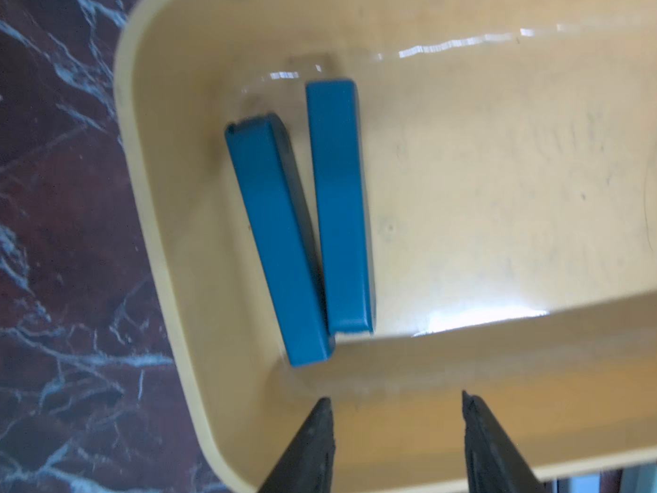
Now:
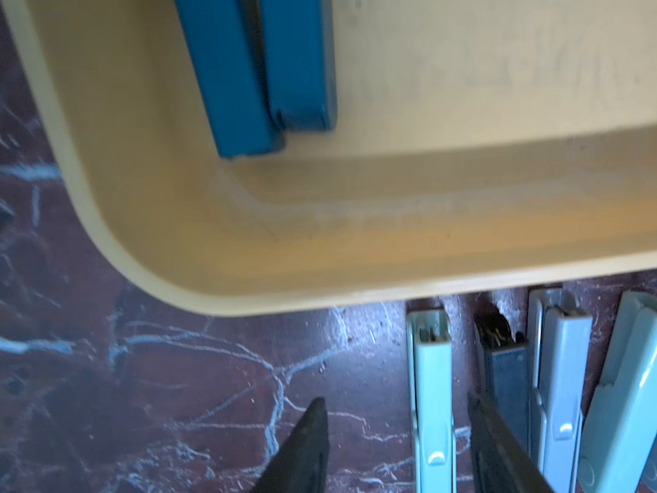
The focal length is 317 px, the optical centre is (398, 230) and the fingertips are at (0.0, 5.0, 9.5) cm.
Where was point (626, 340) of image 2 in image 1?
out of view
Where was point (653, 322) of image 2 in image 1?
[655, 475]
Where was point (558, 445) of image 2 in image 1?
out of view
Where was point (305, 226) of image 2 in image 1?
[351, 398]
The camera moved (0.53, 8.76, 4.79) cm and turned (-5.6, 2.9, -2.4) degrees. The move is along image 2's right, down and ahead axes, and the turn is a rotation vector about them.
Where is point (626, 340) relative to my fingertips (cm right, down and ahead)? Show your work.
Same point in image 1: out of view, so can't triangulate
Depth ≈ 20.7 cm
Right of the camera ≈ 14.9 cm
Down from the camera ≈ 6.7 cm
Offset = (right, down, depth) − fingertips = (14.9, 6.7, 20.7) − (0.0, 5.0, 9.5) = (14.9, 1.7, 11.2) cm
Would the fingertips close on that exact spot? no
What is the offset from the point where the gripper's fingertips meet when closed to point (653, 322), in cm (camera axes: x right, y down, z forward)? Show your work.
Same point in image 1: (655, 475)
Lens distortion: small, but non-square pixels can throw off triangulation
Depth ≈ 18.7 cm
Right of the camera ≈ 15.1 cm
Down from the camera ≈ 5.1 cm
Offset = (right, down, depth) − fingertips = (15.1, 5.1, 18.7) − (0.0, 5.0, 9.5) = (15.1, 0.1, 9.2) cm
Would the fingertips close on that exact spot? no
